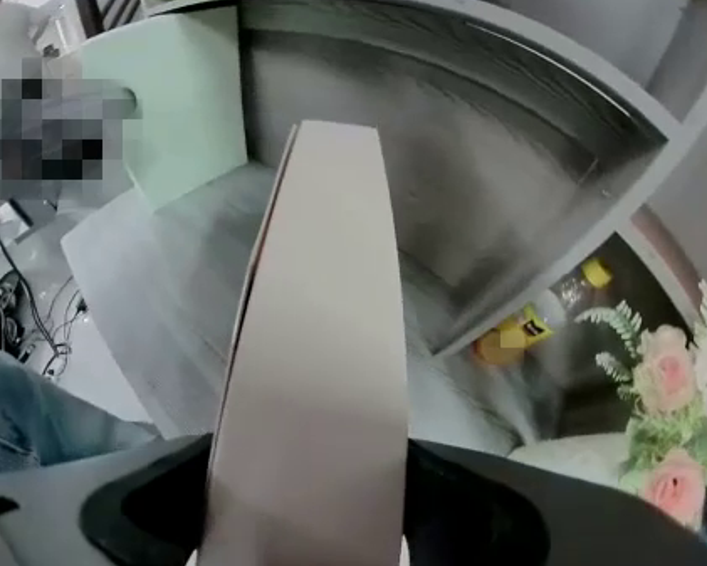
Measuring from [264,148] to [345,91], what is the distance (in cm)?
25.1

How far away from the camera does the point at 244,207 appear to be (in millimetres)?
450

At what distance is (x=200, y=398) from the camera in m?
0.25

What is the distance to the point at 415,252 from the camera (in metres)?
0.44

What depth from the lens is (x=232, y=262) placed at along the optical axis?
376 mm

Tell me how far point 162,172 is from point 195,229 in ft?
0.43

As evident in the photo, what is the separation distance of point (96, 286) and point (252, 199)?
13.05 inches

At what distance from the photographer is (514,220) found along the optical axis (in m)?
0.30

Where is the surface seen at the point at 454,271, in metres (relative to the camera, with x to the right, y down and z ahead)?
(0.163, -0.021, 0.408)

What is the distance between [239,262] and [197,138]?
262 millimetres

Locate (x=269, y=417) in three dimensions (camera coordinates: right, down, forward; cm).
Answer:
(-2.3, 3.8, 6.2)

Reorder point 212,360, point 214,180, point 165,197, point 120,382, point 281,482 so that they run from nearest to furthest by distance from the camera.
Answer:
point 281,482, point 212,360, point 165,197, point 214,180, point 120,382

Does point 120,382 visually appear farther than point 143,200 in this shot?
Yes

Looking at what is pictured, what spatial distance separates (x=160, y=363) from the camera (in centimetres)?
26.3

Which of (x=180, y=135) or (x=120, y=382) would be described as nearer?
(x=180, y=135)

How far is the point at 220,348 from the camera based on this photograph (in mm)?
296

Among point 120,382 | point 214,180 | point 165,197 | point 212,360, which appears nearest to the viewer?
point 212,360

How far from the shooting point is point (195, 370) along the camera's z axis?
27.1cm

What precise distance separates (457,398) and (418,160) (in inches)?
12.86

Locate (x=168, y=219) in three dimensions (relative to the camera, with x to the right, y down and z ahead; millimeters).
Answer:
(-344, -133, 403)

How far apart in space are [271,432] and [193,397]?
0.905 ft

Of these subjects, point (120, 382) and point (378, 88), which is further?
point (120, 382)

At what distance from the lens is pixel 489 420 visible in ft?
1.03
